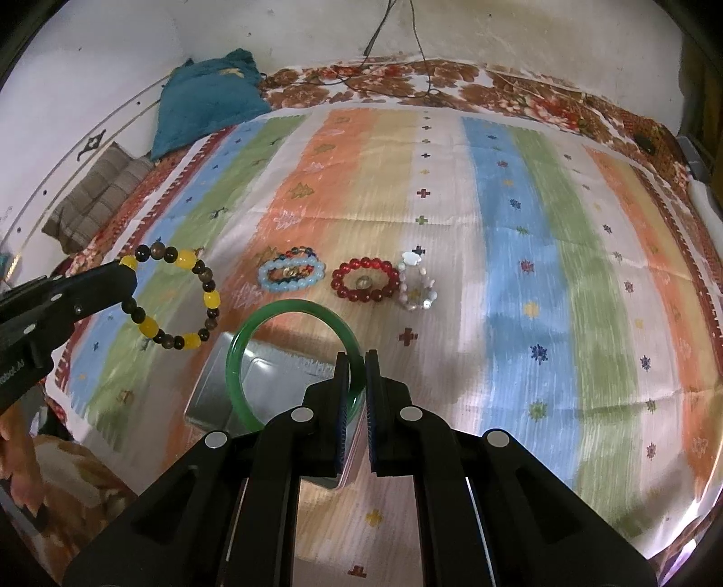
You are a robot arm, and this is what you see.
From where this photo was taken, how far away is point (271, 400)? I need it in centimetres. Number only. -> 24.3
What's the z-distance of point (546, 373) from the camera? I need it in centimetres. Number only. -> 22.5
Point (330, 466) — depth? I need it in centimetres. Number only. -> 6.2
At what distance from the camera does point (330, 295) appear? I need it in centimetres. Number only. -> 30.7
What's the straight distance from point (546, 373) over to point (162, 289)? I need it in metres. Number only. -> 0.503
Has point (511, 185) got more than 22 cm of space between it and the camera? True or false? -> True.
